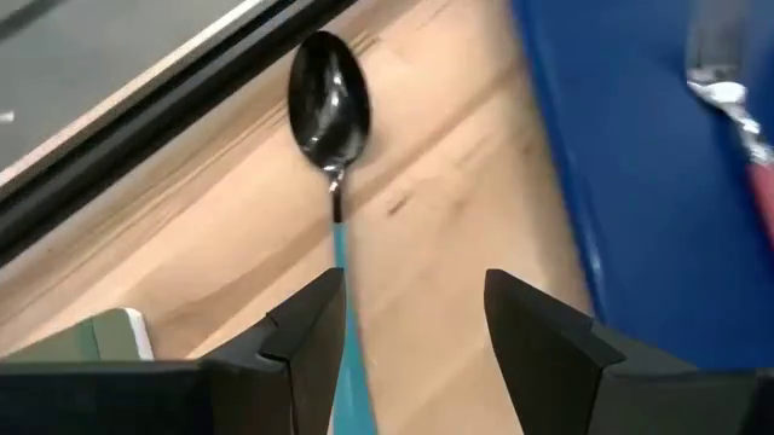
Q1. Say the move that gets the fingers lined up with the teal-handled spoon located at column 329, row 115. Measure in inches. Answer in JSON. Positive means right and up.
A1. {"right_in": -1.6, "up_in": 1.5}

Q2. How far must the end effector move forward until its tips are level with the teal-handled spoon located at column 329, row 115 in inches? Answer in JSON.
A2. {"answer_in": 4.0}

